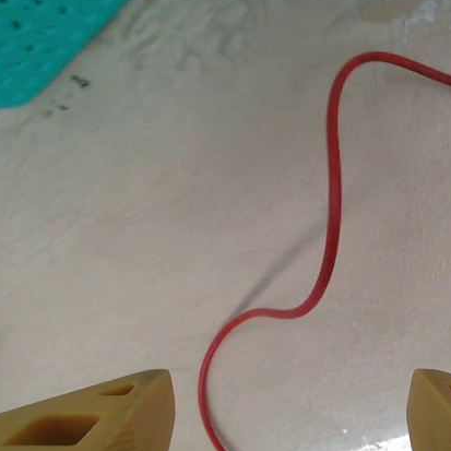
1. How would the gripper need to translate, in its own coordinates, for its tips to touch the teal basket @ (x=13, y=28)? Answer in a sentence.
For the tool tip to get to the teal basket, move it 9.9 centimeters left, 7.0 centimeters up and 9.8 centimeters forward.
